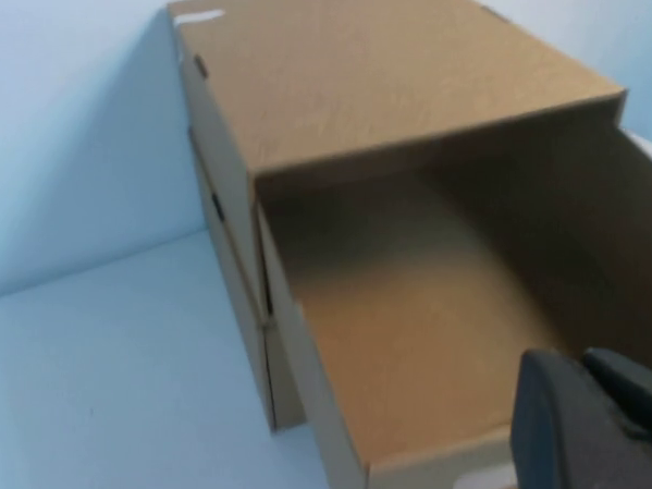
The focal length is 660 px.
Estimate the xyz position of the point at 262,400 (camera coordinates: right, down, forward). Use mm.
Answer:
(-58, 144, 609)

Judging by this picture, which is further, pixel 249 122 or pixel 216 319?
pixel 216 319

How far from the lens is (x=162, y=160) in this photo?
2.448 ft

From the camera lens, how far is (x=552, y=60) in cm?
51.3

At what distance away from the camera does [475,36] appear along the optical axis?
0.557 metres

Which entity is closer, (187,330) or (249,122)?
(249,122)

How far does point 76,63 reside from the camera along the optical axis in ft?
2.104

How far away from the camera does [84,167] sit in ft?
2.328

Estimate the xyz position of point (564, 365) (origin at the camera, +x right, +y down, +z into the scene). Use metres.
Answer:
(0.038, 0.019, 0.106)

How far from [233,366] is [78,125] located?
0.953 feet

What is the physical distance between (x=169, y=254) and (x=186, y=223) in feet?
0.141

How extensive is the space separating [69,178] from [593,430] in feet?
2.303

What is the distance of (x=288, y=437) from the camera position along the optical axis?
597mm

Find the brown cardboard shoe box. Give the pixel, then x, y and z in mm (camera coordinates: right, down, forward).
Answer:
(385,77), at (46, -128, 514)

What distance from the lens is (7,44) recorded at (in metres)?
0.602

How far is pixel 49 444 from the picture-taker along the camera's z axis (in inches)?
24.12

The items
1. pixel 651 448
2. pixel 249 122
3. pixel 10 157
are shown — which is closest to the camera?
pixel 651 448

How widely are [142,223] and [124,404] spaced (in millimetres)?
231
